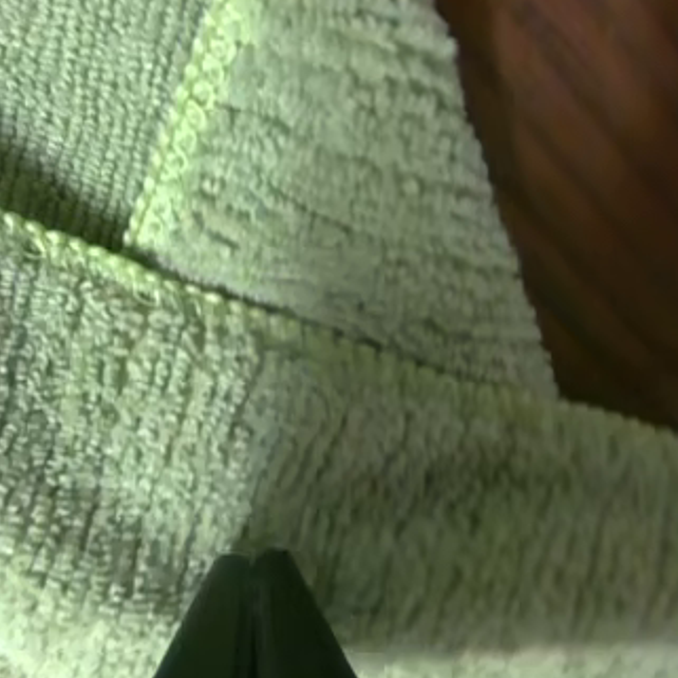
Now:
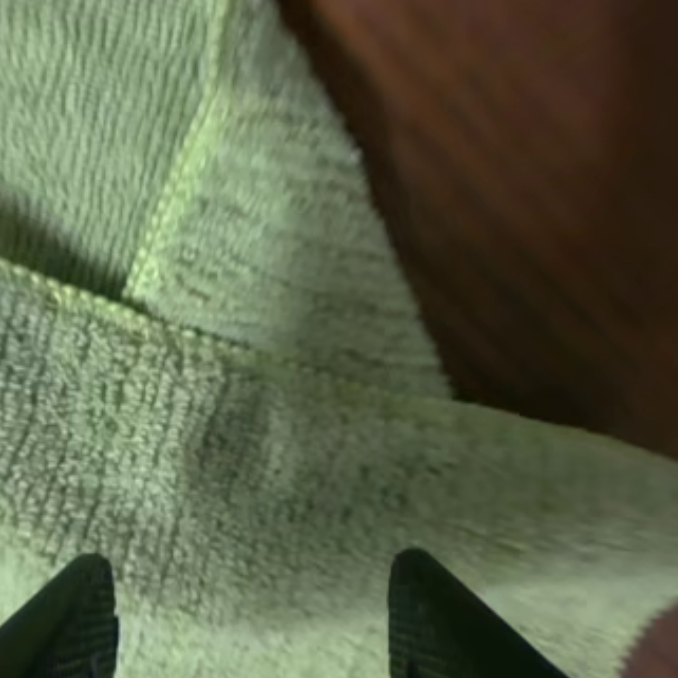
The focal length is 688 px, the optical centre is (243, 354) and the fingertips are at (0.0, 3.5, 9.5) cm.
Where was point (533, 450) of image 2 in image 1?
[660, 473]
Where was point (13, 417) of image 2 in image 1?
out of view
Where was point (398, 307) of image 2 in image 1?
[494, 262]
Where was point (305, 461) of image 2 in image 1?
[355, 463]
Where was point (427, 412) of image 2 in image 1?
[520, 413]
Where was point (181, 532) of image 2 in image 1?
[198, 540]
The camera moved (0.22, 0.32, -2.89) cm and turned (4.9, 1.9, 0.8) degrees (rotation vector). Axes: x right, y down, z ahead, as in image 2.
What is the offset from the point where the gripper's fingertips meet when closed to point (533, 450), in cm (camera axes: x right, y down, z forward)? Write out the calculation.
Match in image 1: (660, 473)
Lens distortion: small
Corrected for the turn = (660, 473) rotated by (-4.9, -1.9, -0.8) degrees = (639, 526)
Shift in x = 639 - 533 = 106 px
Pixels from centre = 639 - 243 = 396 px
Depth = (focal length * move right - pixels from centre * move ahead) / shift = (688 * 0.22 - 396 * (-2.89)) / 106 = (151.36 - (-1144.44)) / 106 = 1295.8 / 106 = 12.2 cm
Right of the camera = (x - centre x) * depth / focal length = (533 - 243) * 12.2 / 688 = 5.1 cm
Down from the camera = (y - centre y) * depth / focal length = (450 - 354) * 12.2 / 688 = 1.7 cm
From the fingertips = (right, down, depth) - fingertips = (5.1, 1.7, 12.2) - (0.0, 3.5, 9.5) = (5.1, -1.8, 2.7) cm
Would the fingertips close on that exact spot? no
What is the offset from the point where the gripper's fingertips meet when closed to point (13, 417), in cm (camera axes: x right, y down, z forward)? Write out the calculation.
Match in image 1: out of view, so can't triangulate
Estimated depth: about 12.0 cm
Right of the camera = (x - centre x) * depth / focal length = (13 - 243) * 12.0 / 688 = -4.0 cm
Down from the camera = (y - centre y) * depth / focal length = (417 - 354) * 12.0 / 688 = 1.1 cm
From the fingertips = (right, down, depth) - fingertips = (-4.0, 1.1, 12.0) - (0.0, 3.5, 9.5) = (-4.0, -2.4, 2.5) cm
Would the fingertips close on that exact spot? no
